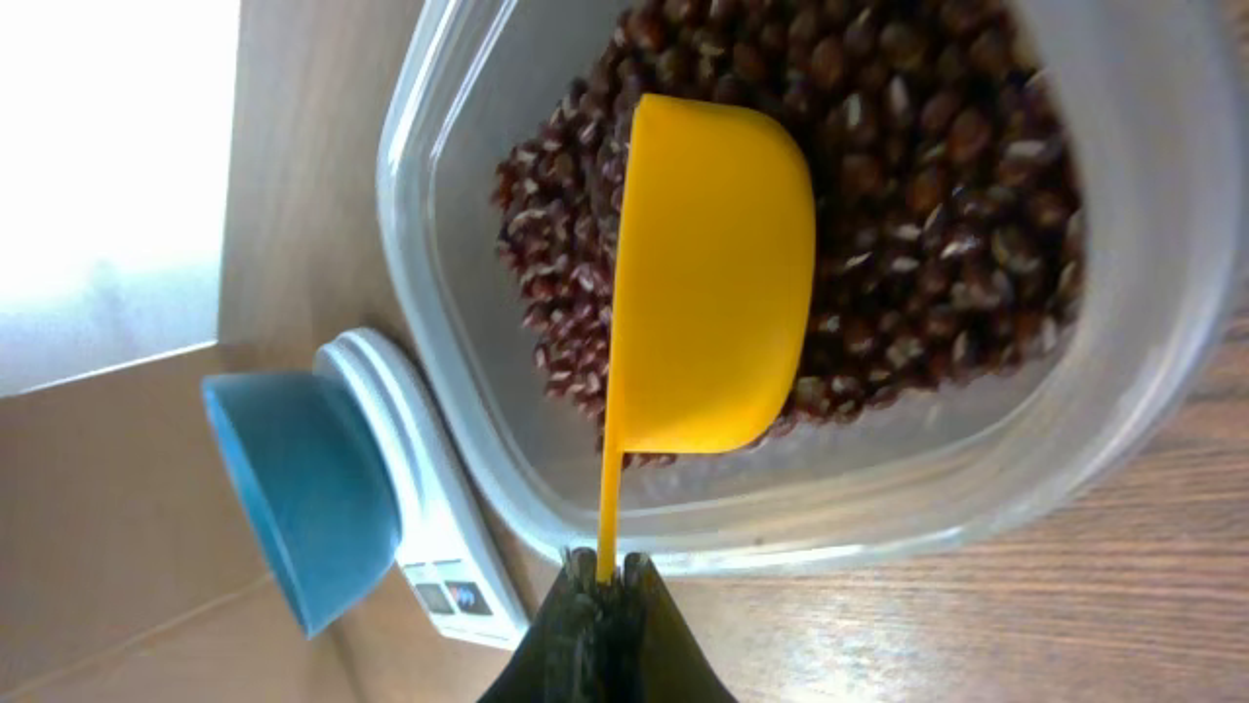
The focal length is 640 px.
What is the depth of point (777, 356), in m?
0.100
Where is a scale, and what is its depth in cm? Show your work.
Position in the image: (449, 563)
Endpoints: (350, 330), (486, 646)
Span in the image = sqrt((486 - 350)^2 + (646 - 330)^2) = 344 px
Real span ≈ 21.8 cm
Depth = focal length * real span / span in the image = 640 * 21.8 / 344 = 40.6 cm
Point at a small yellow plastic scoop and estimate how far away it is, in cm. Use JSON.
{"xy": [717, 213], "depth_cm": 9.6}
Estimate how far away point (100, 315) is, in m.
0.840
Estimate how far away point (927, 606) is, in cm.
16.4
